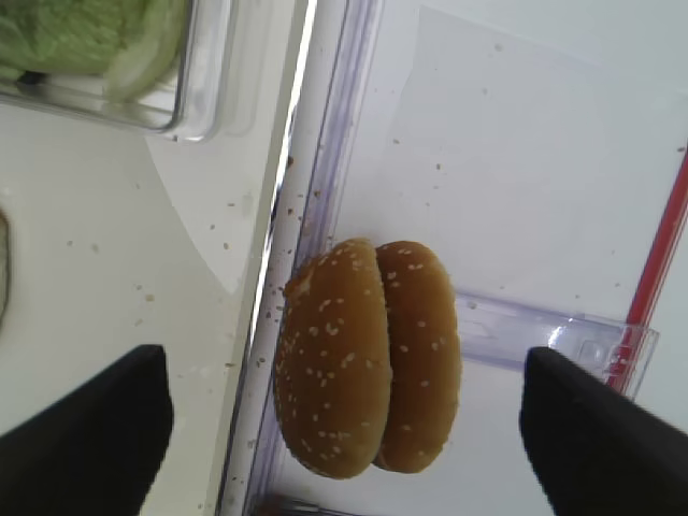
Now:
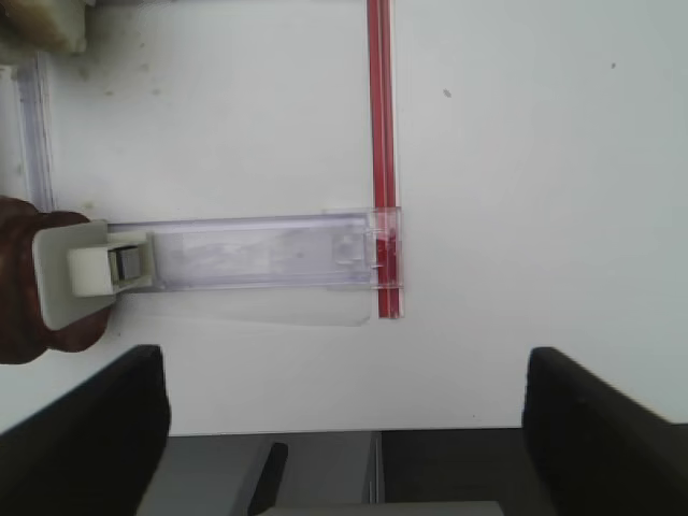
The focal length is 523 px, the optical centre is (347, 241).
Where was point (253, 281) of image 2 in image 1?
out of view
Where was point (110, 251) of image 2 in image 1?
out of view
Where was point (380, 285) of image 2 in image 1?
out of view
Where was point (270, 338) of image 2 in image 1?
out of view
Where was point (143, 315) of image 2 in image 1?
out of view
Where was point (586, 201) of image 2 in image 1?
out of view
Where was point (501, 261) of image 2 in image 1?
out of view
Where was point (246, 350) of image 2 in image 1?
out of view
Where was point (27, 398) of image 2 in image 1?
out of view
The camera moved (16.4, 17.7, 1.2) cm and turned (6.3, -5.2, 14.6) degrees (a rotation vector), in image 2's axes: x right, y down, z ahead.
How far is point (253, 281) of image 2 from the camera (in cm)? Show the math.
In image 1: out of view, so can't triangulate
Estimated depth ≈ 25.5 cm
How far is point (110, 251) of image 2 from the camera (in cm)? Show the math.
In image 1: out of view, so can't triangulate
Estimated depth ≈ 21.6 cm
